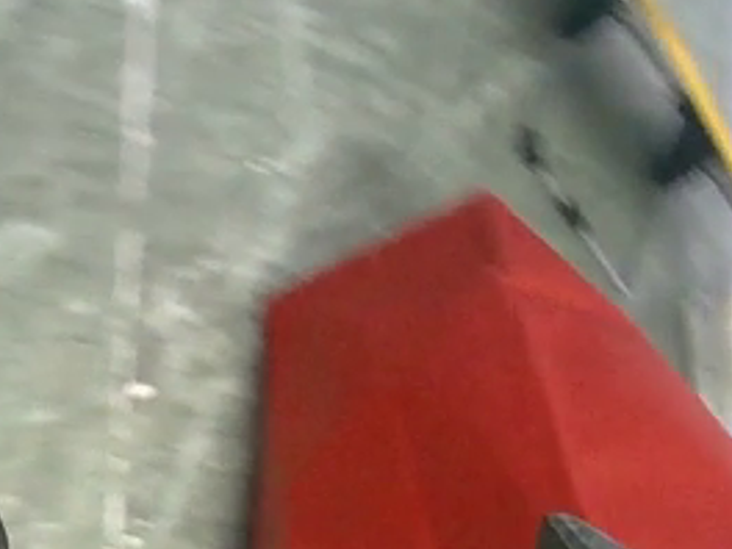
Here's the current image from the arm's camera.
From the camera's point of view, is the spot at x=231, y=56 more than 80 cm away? No
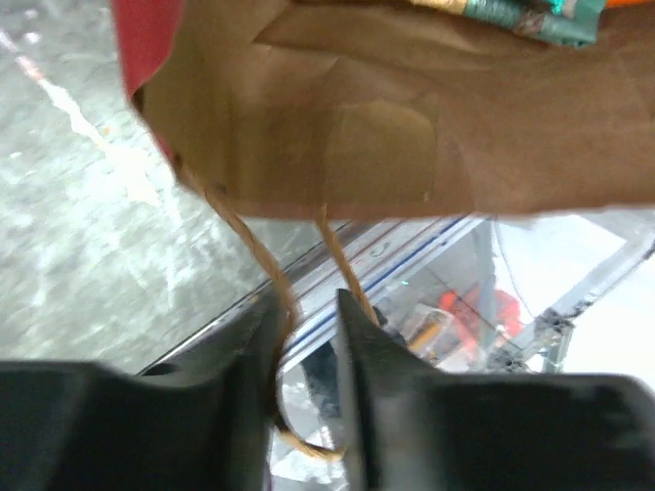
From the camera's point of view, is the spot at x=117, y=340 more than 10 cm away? Yes
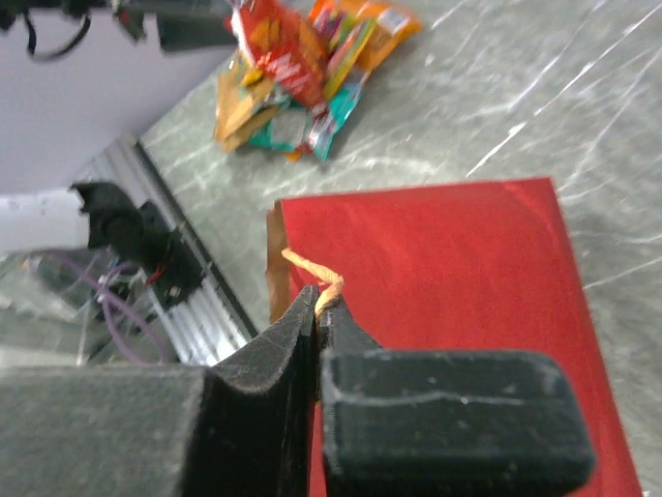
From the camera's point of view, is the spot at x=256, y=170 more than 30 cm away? Yes
